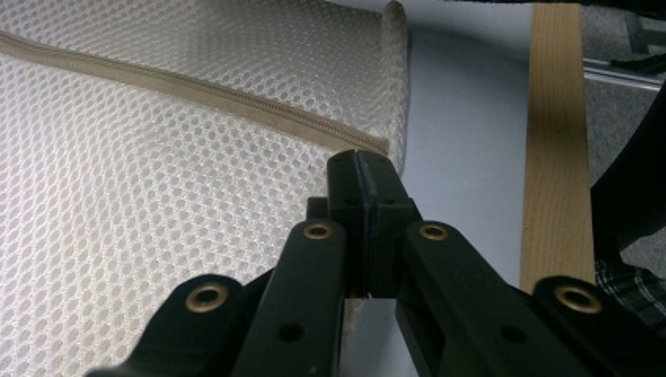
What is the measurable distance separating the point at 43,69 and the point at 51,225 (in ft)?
0.244

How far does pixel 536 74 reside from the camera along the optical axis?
157 millimetres

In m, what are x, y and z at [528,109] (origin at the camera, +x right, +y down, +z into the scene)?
(0.079, -0.031, 0.135)

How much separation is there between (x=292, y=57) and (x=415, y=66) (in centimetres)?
5.2

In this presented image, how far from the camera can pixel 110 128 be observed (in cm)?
12.0

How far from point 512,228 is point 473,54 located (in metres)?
0.082

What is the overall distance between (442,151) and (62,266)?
0.125 metres

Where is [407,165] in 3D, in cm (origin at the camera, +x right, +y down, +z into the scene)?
(2.7, -0.8, 11.9)

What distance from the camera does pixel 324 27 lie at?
14.9cm

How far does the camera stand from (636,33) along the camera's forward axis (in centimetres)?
107.3

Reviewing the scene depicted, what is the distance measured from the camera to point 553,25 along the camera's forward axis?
17.4cm

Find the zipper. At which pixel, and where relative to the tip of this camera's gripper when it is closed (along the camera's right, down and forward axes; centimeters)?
(195, 95), offset (-6.0, -4.0, 1.1)

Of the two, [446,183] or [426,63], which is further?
[426,63]

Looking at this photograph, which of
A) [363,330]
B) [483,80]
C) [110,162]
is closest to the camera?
[363,330]

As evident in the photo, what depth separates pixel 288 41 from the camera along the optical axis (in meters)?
0.143

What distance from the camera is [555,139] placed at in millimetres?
143

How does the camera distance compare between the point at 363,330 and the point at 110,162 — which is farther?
the point at 110,162

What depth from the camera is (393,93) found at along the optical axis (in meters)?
0.126
